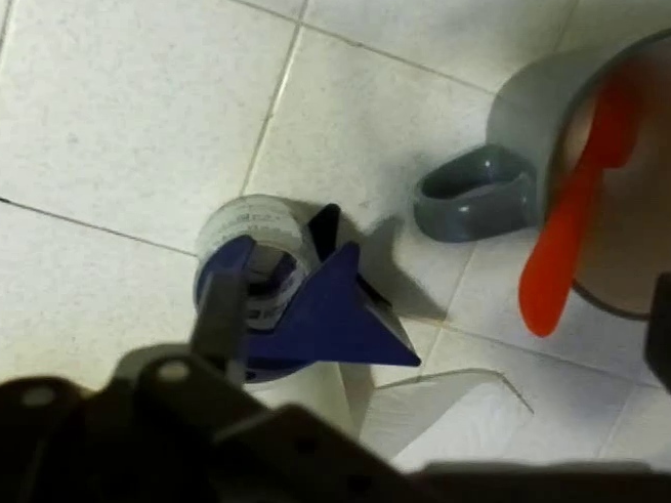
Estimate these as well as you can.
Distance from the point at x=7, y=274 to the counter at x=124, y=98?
3.6 in
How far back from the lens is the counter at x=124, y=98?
11.8 in
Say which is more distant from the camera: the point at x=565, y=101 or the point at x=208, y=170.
The point at x=208, y=170
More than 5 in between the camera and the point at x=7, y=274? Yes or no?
Yes
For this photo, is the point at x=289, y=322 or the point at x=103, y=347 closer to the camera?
The point at x=289, y=322
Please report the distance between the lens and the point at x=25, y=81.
11.5 in
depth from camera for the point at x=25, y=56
11.4 in
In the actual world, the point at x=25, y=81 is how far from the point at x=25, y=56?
0.4 in
